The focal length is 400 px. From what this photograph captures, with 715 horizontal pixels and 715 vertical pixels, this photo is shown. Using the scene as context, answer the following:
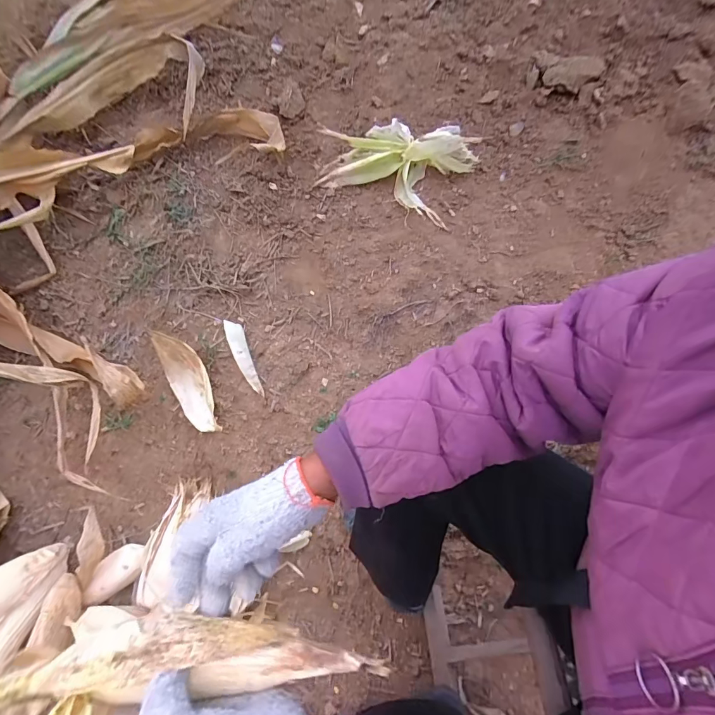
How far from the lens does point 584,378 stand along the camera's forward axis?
0.952 ft

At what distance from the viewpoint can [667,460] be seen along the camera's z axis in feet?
0.695

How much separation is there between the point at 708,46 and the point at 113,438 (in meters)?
1.413

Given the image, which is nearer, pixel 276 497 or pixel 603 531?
pixel 603 531

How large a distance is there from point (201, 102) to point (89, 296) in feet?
1.642

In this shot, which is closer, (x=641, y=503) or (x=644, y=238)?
(x=641, y=503)

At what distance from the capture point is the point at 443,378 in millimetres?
332

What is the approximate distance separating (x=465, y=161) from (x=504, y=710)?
0.991 meters

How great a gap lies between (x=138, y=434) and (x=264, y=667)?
23.17 inches

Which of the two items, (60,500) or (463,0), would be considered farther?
(463,0)

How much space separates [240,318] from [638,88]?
3.068 ft

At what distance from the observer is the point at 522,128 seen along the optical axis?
2.717 feet

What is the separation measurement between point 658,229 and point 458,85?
0.509m

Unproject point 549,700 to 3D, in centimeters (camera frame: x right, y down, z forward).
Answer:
(19.5, 34.9, 40.5)

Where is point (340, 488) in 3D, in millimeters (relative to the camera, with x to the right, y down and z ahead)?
(-14, 106, 320)

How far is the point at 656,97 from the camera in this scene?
80.7 cm

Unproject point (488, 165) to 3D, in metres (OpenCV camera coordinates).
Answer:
(0.274, -0.403, 0.834)

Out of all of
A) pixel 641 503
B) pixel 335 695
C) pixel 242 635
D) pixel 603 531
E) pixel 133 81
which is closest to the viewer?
pixel 641 503

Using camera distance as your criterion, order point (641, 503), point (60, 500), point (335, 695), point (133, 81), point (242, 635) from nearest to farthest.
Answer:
point (641, 503)
point (242, 635)
point (335, 695)
point (60, 500)
point (133, 81)

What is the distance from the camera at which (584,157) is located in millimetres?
813

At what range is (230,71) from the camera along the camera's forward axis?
893 mm

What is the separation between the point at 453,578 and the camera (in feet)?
2.419

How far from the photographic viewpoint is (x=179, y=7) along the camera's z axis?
2.822 ft
